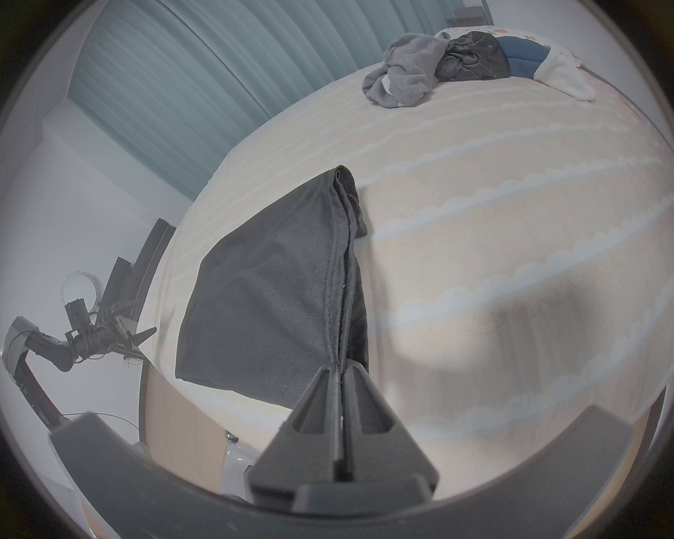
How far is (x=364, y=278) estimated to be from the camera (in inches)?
5.66

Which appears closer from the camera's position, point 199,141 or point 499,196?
point 499,196

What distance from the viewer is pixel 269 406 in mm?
125

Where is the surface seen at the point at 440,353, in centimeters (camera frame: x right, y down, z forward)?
(6.3, 5.1, 9.6)

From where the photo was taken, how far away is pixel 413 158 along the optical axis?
0.176m

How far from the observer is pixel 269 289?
16.1 centimetres

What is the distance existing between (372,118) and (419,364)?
0.371 metres

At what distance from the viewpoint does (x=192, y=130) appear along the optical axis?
1158mm

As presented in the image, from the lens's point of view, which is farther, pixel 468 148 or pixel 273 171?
pixel 273 171

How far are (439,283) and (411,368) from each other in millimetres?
59

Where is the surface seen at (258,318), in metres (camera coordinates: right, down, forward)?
(-0.071, 0.044, 0.155)

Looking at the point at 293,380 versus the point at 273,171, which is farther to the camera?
the point at 273,171

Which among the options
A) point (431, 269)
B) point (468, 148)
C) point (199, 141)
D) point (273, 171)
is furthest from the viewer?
point (199, 141)

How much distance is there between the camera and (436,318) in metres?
0.106

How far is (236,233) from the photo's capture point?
9.05 inches

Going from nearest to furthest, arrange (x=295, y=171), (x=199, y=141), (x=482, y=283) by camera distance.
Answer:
(x=482, y=283)
(x=295, y=171)
(x=199, y=141)

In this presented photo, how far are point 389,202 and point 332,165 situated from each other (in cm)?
13.4

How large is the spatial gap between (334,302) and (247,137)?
57.75 inches

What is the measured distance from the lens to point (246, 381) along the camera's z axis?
0.135 metres

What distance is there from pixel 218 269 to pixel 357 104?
46.3 centimetres

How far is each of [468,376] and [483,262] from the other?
0.075 meters

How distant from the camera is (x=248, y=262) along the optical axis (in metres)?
0.196

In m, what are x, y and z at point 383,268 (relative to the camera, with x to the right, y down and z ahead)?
(0.037, -0.001, 0.140)
